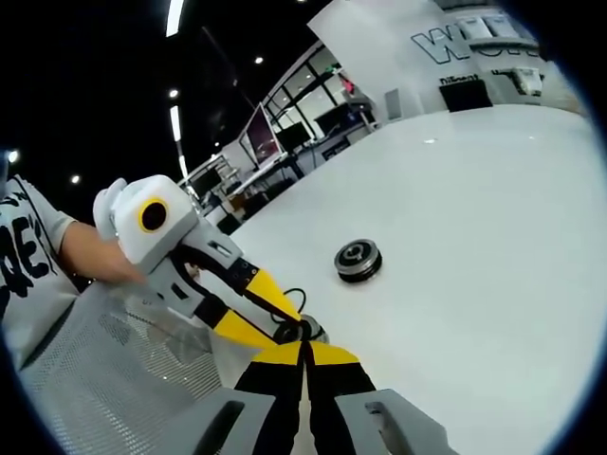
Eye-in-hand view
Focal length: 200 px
### Is pixel <309, 143> located more distant from the camera compared to pixel <346, 122>?
Yes

### What's farther from the viewpoint: pixel <445, 315> or pixel <377, 114>?
Pixel <377, 114>

### Let me know the depth of pixel <383, 194>. Round it.
28 cm

### Give an estimate of the distance between pixel <445, 315> and pixel <407, 290>. Round it.
4 cm

### How far off is pixel <407, 290> from whoever took this picture? Round it.
14 cm

